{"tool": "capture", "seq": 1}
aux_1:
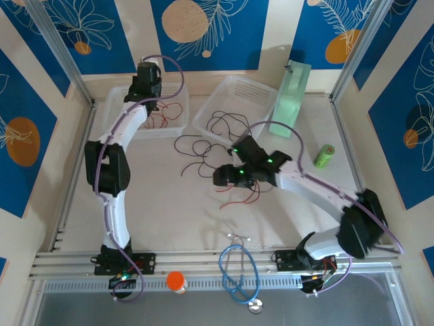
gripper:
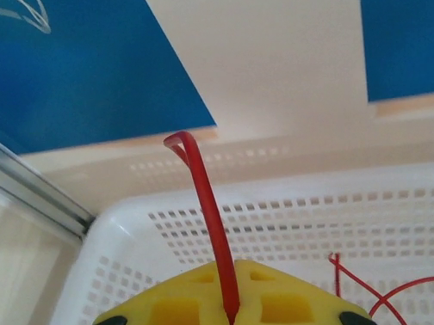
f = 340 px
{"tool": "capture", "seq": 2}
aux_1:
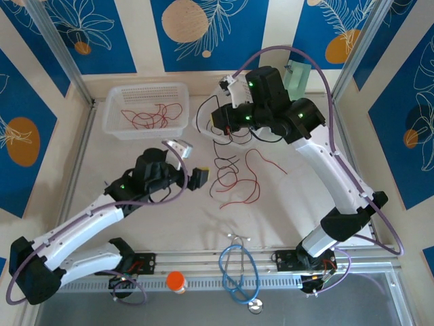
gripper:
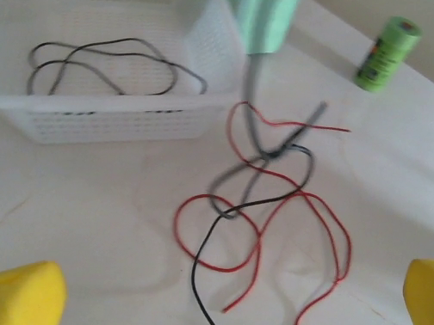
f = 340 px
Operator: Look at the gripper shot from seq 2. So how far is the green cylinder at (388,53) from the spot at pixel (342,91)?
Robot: 84 millimetres
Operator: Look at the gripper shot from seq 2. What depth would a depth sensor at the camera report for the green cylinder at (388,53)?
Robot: 481 millimetres
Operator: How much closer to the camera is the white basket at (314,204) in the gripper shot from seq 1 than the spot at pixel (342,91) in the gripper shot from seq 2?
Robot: 262 millimetres
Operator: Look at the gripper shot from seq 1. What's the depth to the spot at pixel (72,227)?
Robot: 473 millimetres
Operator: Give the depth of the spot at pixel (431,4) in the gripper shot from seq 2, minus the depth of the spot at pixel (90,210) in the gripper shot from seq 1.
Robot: 98 millimetres
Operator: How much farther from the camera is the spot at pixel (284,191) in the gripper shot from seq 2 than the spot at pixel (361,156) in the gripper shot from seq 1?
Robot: 100 millimetres
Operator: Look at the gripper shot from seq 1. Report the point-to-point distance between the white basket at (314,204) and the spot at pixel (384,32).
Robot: 132 millimetres
